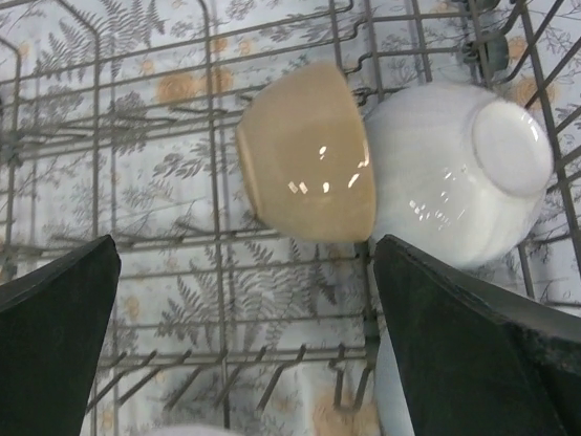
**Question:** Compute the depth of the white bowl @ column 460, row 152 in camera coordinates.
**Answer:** Approximately 9.0 inches.

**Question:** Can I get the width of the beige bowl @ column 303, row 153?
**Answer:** Approximately 2.7 inches.

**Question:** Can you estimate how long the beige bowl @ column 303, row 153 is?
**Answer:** Approximately 3.9 inches.

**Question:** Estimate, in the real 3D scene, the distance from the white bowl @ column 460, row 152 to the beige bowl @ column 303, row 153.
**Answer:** Approximately 3.1 inches.

